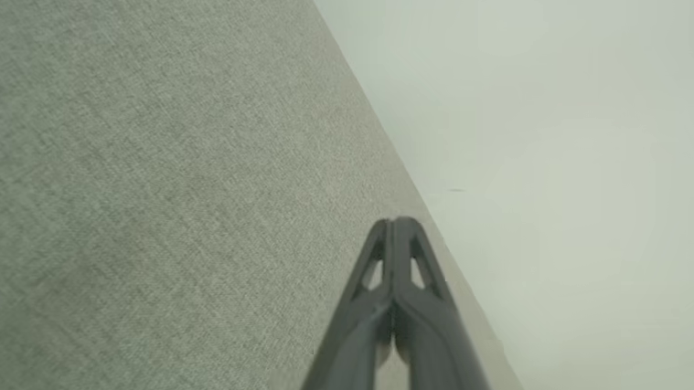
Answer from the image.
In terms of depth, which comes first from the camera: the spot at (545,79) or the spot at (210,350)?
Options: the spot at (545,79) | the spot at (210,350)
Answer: the spot at (210,350)
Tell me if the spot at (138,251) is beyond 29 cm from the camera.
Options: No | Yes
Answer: No
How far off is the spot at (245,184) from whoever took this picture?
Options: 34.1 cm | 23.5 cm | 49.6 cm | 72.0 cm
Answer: 23.5 cm
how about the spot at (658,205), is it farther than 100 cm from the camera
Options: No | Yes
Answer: No
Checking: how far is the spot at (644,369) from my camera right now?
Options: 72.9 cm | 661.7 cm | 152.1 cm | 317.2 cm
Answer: 72.9 cm
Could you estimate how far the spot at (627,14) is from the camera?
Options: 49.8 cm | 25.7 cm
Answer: 49.8 cm
